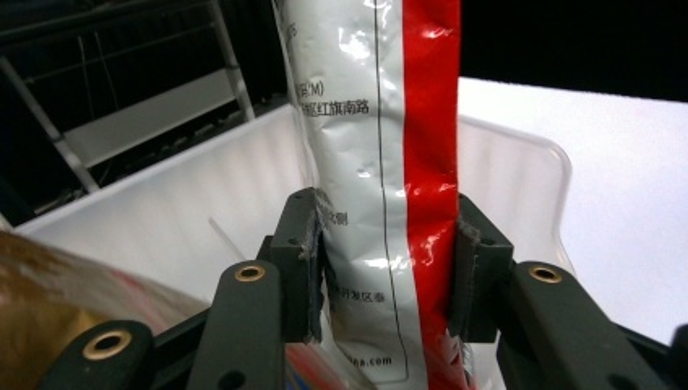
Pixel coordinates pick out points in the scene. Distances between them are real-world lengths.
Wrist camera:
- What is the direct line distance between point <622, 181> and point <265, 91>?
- 6.8 feet
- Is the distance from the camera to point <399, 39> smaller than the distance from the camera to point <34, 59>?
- yes
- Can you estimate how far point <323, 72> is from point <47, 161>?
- 6.3 feet
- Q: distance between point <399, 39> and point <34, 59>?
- 5.3 feet
